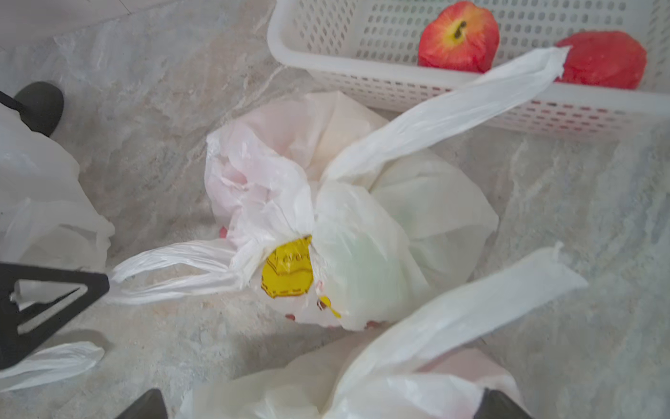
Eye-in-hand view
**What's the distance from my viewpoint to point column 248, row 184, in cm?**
26.9 centimeters or so.

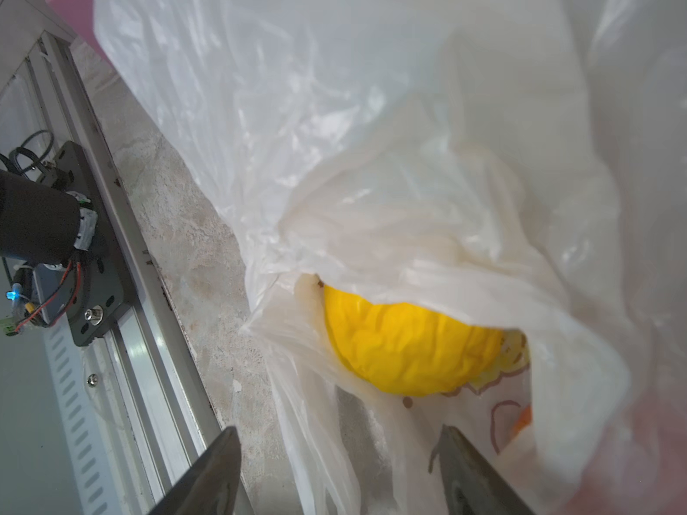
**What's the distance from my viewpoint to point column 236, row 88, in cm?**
6.5 centimeters or so.

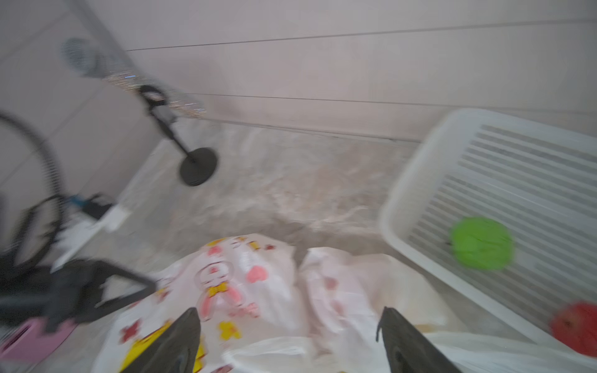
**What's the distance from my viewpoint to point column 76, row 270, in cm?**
24.3 centimeters or so.

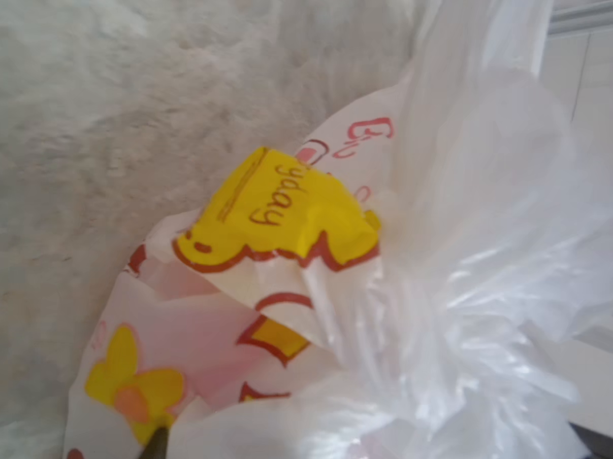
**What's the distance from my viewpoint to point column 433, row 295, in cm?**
7.2 centimeters or so.

